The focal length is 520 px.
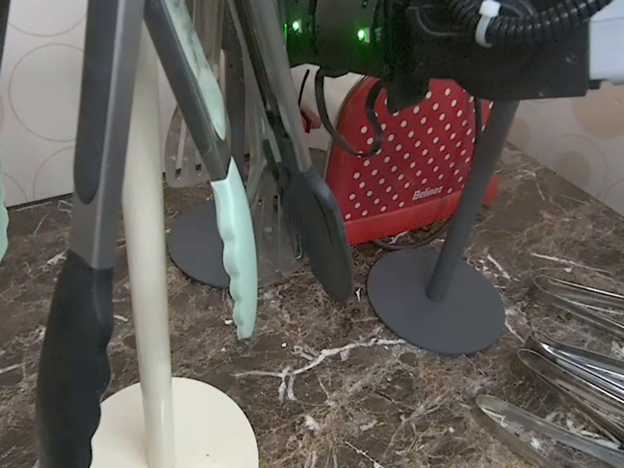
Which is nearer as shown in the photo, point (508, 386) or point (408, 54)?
point (408, 54)

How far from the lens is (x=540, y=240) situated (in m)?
0.64

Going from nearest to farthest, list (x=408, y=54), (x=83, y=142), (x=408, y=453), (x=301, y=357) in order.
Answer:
(x=83, y=142) < (x=408, y=54) < (x=408, y=453) < (x=301, y=357)

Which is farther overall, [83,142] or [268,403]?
[268,403]

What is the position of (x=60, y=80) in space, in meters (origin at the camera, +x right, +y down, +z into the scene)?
(-0.277, -0.157, 0.566)

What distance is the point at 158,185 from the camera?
234 mm

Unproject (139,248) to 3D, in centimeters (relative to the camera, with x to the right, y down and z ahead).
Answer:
(-8.4, 0.7, 24.8)

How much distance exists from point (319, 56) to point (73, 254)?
0.20 meters

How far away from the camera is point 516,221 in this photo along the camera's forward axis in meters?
0.67

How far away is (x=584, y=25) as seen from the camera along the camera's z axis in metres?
0.23

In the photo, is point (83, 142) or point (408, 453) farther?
point (408, 453)

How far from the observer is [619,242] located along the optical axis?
657mm

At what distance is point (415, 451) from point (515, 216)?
36.4 cm

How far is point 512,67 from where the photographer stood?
240mm

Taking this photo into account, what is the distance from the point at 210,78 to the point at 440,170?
43.6cm

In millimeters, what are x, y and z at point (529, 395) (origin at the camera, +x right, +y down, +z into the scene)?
(190, 134, 468)

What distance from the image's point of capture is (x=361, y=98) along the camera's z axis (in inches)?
19.00

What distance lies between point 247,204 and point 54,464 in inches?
4.36

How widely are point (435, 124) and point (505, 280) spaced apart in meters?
0.18

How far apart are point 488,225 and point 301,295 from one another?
26.9 centimetres

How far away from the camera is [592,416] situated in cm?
45.3

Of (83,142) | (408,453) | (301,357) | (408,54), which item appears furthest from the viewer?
(301,357)

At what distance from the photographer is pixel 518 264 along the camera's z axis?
0.60 meters
